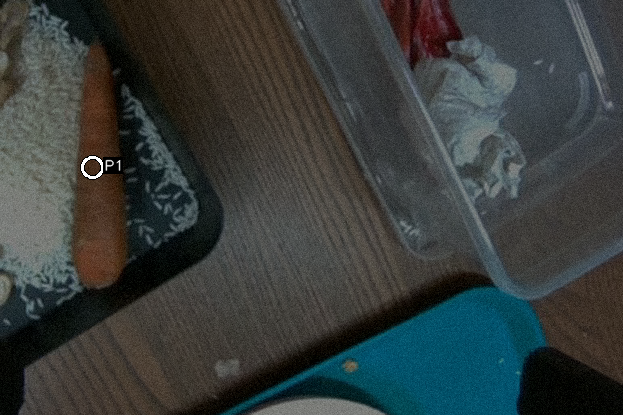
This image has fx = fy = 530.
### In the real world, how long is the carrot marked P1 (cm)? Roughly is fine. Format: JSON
{"answer_cm": 13}

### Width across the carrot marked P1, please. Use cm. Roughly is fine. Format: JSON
{"answer_cm": 2}

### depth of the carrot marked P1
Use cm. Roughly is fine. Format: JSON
{"answer_cm": 27}

